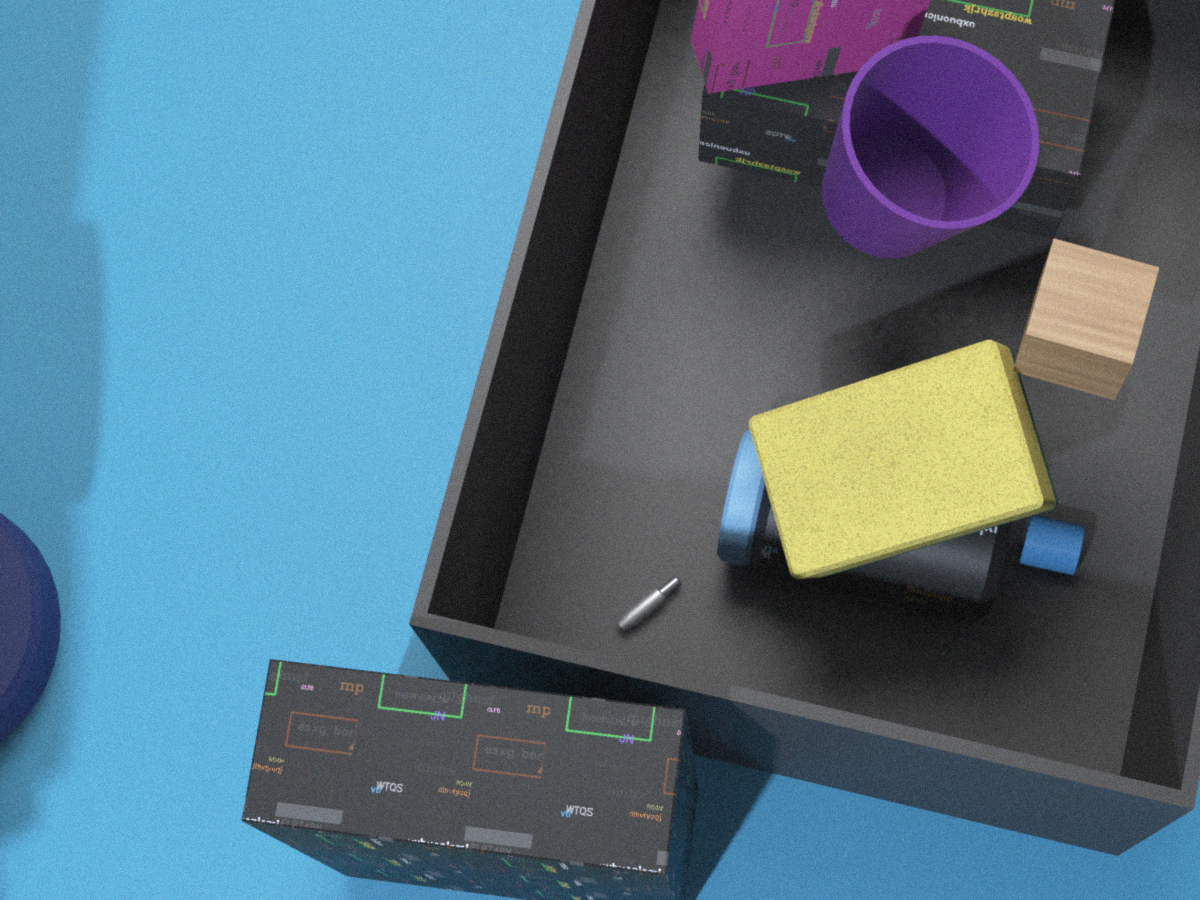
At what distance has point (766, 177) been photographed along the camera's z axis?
3.464 ft

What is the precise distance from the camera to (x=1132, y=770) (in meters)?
0.930

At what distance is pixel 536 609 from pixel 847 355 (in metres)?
0.190

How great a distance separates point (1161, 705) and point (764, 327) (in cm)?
26.5

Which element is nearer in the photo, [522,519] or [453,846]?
[453,846]

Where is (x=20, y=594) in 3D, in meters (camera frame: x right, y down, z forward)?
(-0.263, 0.066, 0.987)

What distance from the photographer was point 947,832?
966 millimetres

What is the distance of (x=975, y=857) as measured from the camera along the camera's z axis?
96.2 cm

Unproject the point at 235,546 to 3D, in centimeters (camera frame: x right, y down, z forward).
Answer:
(-17.2, 4.5, 102.4)

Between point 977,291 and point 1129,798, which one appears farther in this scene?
point 977,291

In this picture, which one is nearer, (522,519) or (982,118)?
(982,118)

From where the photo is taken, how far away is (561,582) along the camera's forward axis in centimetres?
100.6

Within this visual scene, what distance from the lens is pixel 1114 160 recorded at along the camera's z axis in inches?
41.21

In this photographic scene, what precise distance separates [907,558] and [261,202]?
36.9 cm

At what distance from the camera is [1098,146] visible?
1.049 m

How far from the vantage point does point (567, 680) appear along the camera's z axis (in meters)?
0.869

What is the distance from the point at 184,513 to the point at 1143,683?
0.448m
